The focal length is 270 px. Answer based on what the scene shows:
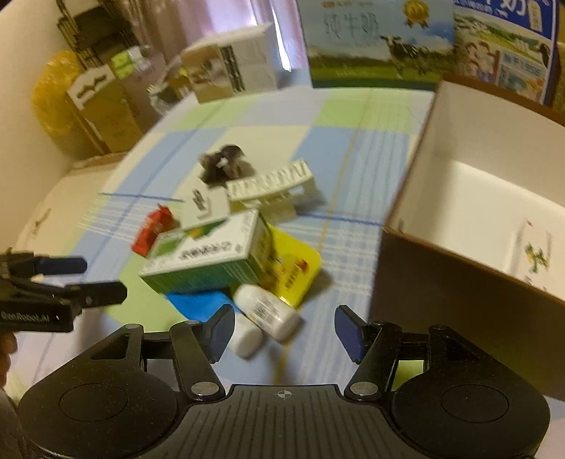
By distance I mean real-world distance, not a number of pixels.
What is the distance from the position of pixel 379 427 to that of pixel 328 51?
1.724 ft

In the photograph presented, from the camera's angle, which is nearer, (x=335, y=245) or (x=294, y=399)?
(x=294, y=399)

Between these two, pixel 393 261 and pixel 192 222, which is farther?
pixel 192 222

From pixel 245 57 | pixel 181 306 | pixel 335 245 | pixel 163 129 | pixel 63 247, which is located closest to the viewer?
pixel 181 306

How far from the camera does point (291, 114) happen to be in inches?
16.92

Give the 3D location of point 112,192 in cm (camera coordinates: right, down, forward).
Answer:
(-29.8, -7.0, 40.7)

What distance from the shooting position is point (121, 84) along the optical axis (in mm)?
878

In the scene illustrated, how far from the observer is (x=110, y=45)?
3.984 ft

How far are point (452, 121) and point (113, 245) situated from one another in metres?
0.458

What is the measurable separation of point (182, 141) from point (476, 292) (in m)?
0.482

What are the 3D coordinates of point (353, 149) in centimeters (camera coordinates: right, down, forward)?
(9.3, -10.6, 34.0)

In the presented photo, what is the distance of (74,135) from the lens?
1.128 meters

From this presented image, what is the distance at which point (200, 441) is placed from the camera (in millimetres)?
38

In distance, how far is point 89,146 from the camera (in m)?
1.181

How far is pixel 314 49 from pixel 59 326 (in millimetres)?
526

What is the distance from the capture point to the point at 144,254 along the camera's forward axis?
0.287 meters

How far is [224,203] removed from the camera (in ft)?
0.930

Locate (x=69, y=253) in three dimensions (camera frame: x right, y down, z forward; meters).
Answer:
(-0.340, 0.032, 0.334)

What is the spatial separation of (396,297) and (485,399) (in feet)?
0.324

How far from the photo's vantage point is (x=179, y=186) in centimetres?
36.5

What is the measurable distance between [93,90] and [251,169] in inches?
54.59

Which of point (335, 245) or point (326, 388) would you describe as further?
point (335, 245)

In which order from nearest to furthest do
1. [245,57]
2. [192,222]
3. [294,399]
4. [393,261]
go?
[294,399] < [393,261] < [192,222] < [245,57]
